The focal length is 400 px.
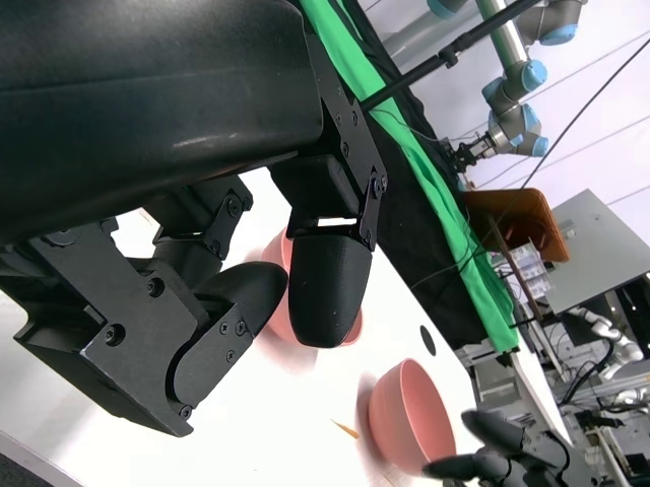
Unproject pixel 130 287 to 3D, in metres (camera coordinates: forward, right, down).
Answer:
(0.083, -0.041, 0.009)

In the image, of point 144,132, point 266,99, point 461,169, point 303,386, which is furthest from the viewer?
point 461,169

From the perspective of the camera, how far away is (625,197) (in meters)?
2.183

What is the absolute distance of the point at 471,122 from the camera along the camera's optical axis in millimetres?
2204

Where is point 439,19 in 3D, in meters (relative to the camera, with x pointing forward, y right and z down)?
(1.772, 0.482, -0.995)

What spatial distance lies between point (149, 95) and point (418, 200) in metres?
0.907

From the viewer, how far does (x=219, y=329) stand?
4.19 inches

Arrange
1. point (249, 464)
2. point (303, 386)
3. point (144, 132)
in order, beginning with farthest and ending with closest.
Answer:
point (303, 386)
point (249, 464)
point (144, 132)

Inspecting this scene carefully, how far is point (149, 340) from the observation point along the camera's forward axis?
3.44 inches

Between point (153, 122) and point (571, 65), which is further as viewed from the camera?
point (571, 65)

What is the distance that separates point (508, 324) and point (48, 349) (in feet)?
3.767

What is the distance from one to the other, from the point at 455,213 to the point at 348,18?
1.944 feet

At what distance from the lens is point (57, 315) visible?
8.0 centimetres

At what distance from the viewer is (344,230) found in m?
0.136

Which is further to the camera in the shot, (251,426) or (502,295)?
(502,295)

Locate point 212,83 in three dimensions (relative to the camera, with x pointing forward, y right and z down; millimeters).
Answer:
(72, -21, -29)

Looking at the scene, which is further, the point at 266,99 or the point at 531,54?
the point at 531,54

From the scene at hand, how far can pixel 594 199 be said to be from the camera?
1672mm

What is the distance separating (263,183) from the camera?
0.459 meters

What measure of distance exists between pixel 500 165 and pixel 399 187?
126.9 centimetres

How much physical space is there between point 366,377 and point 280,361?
0.150 m

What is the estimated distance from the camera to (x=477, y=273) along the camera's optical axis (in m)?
1.018
